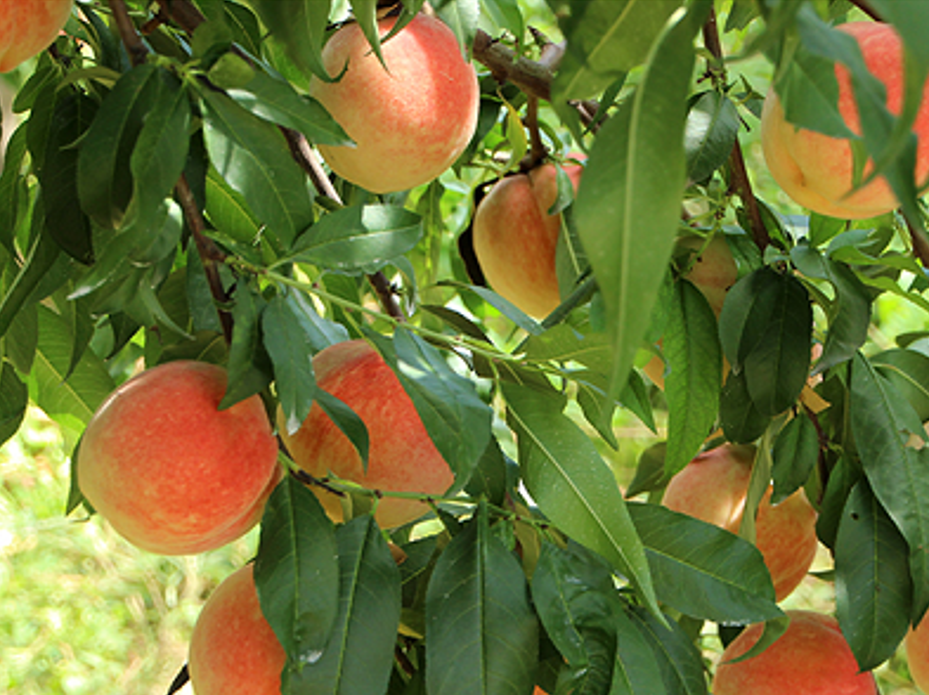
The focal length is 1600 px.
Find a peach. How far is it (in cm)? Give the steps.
Pixel: (178, 459)
Opposite edges: (81, 443), (280, 476)
Size in pixels = √((280 − 81)² + (476 − 443)²) = 202 px
True size ≈ 7.9 cm
Distance = focal length × true size ÷ size in pixels = 1600 × 7.9 ÷ 202 = 62.6 cm
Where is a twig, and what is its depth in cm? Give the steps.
Pixel: (738, 154)
Opposite edges: (710, 15), (762, 251)
Size in pixels = √((762 − 710)² + (251 − 15)²) = 242 px
True size ≈ 11.8 cm
Distance = focal length × true size ÷ size in pixels = 1600 × 11.8 ÷ 242 = 78.0 cm
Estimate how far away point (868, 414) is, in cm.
73.2
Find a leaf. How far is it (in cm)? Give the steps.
Pixel: (639, 190)
Opposite edges: (611, 412), (663, 1)
Size in pixels = √((663 − 611)² + (412 − 1)²) = 414 px
True size ≈ 11.3 cm
Distance = focal length × true size ÷ size in pixels = 1600 × 11.3 ÷ 414 = 43.7 cm
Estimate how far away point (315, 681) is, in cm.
60.4
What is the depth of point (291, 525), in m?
0.612
